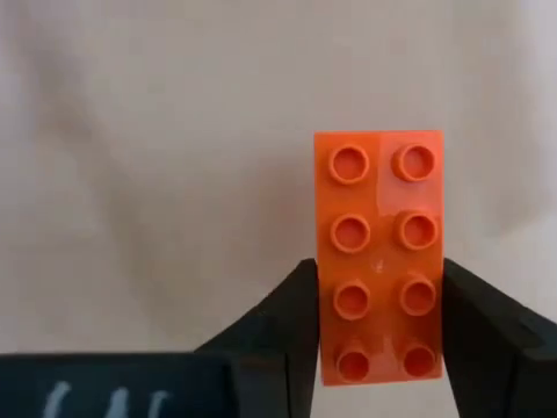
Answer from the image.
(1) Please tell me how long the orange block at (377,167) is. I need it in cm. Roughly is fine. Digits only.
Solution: 6
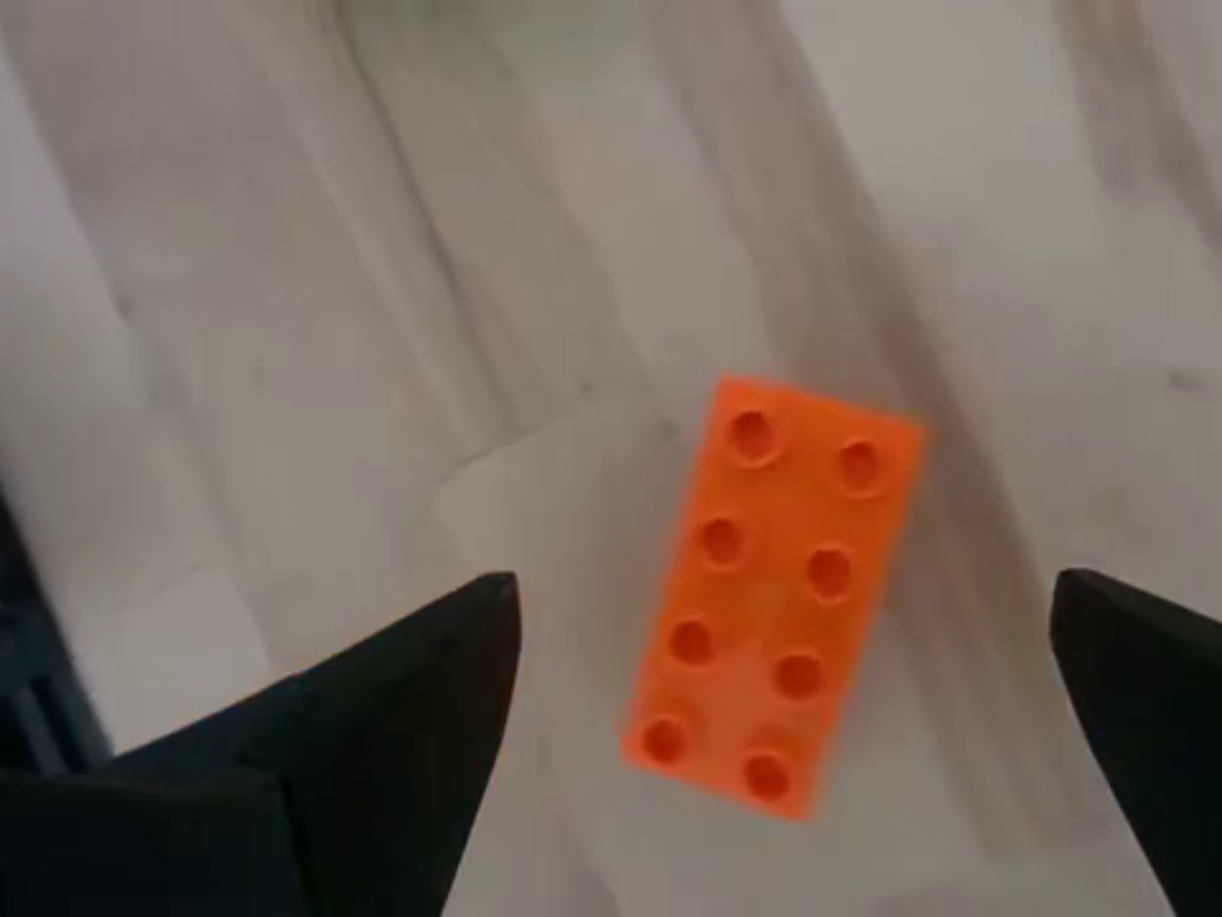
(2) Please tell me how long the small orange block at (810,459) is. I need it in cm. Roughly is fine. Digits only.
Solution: 6
